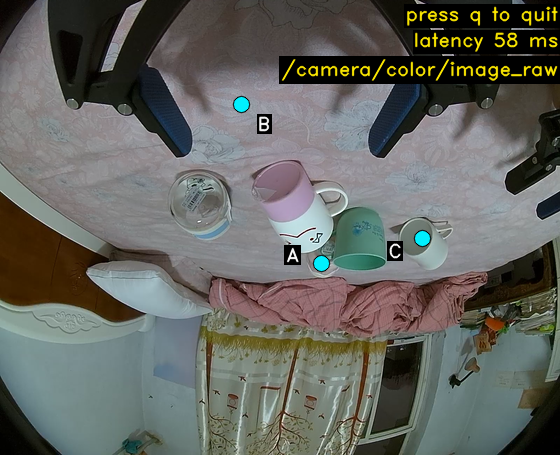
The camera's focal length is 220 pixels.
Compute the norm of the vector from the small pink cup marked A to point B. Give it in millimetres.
approx 332 mm

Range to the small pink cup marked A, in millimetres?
412 mm.

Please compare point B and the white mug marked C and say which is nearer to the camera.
Point B is nearer.

